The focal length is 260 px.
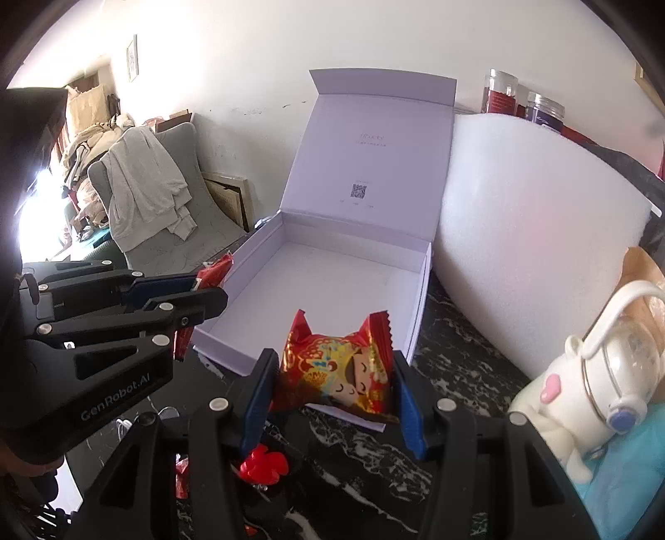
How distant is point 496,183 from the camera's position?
228 millimetres

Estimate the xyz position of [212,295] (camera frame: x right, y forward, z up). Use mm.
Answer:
(-70, 139, -5)

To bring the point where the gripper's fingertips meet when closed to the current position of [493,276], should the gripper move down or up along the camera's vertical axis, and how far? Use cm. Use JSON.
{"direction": "up", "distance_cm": 4.9}

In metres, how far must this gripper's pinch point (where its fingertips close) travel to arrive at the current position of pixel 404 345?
0.16

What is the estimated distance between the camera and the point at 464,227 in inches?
10.92

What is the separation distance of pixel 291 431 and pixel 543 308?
0.28 m

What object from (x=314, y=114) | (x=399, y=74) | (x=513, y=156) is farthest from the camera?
(x=314, y=114)

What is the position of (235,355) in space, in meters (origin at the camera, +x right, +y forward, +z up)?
(-0.087, 0.215, -0.062)

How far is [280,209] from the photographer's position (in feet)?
1.24

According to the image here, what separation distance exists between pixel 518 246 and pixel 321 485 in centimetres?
30.2

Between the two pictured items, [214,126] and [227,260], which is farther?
[214,126]

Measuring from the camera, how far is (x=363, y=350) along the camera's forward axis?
0.10m

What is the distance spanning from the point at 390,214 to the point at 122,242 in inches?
34.15

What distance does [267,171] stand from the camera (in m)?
0.79

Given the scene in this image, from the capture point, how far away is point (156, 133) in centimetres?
68.0

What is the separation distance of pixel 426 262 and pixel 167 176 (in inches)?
36.27

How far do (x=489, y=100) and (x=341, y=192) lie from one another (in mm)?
315

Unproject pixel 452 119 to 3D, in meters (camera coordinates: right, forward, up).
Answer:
(0.184, 0.297, 0.255)

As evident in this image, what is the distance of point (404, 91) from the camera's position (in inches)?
11.86

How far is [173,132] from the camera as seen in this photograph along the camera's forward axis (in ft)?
2.33

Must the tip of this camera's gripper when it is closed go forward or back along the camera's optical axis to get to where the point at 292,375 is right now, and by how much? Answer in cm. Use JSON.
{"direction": "back", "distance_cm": 2.8}

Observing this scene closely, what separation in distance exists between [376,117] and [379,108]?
2.1cm

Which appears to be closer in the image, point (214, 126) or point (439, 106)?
point (439, 106)

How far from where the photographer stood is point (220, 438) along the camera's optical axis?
2.39 inches

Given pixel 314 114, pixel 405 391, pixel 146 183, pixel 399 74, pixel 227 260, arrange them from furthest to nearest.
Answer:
pixel 146 183
pixel 314 114
pixel 399 74
pixel 227 260
pixel 405 391

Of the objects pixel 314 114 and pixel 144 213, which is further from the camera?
pixel 144 213

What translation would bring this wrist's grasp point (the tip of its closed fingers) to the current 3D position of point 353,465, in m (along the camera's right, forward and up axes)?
(0.018, 0.059, -0.122)
